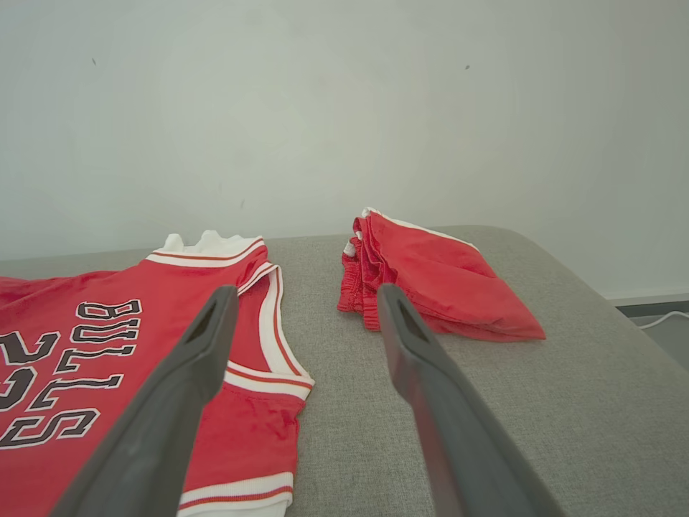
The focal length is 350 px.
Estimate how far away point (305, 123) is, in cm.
55.8
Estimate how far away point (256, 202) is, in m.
0.619
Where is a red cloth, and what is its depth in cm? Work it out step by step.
Position in the image: (397, 253)
Edge pixels: (342, 259), (541, 328)
Apparent size = sqrt((541 - 342)**2 + (328 - 259)**2) = 211 px
Actual size ~ 19.1 cm
Depth = focal length * actual size / apparent size = 350 * 19.1 / 211 = 31.7 cm
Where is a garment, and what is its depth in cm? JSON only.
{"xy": [1, 383], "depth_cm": 27.3}
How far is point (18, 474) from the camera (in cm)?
21.8
